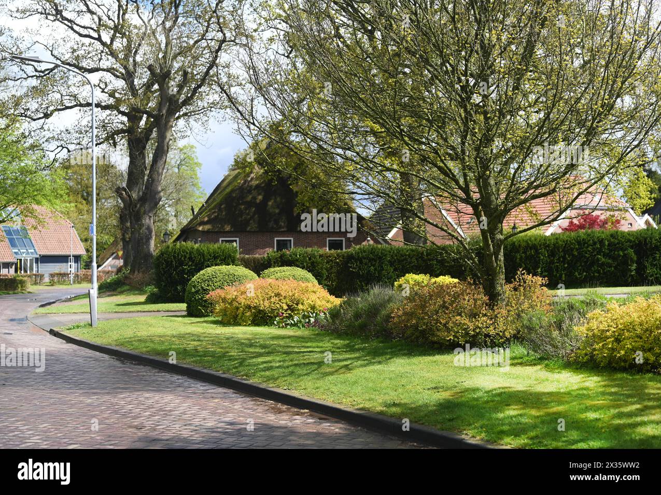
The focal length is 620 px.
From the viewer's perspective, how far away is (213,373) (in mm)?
11142

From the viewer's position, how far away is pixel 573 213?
35228mm

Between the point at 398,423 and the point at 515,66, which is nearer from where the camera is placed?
the point at 398,423

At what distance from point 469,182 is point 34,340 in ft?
43.0

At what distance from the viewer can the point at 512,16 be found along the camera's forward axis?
10681mm

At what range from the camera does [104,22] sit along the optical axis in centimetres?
3518

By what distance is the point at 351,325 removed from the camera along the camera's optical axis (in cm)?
1523

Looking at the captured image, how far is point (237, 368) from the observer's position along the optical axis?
1135 centimetres

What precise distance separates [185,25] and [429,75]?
2707 centimetres

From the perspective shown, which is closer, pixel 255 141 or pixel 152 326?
pixel 255 141

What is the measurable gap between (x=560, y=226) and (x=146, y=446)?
116ft

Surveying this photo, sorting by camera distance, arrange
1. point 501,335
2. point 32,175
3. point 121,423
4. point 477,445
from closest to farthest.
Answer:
1. point 477,445
2. point 121,423
3. point 501,335
4. point 32,175

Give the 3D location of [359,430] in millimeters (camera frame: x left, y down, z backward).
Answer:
(-352, 2256, -7630)

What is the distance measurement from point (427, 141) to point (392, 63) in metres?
1.60

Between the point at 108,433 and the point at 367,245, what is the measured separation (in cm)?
2311

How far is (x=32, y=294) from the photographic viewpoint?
47.6m

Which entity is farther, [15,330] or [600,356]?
[15,330]

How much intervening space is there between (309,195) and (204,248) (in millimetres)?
7296

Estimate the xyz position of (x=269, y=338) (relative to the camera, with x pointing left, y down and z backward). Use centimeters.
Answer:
(148, 222, -1506)

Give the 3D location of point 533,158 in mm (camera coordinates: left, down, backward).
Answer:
(-3764, -1651, -11488)

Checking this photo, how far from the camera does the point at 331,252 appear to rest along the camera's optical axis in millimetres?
29719

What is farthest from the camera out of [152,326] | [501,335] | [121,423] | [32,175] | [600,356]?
[32,175]

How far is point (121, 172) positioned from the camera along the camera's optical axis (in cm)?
6519
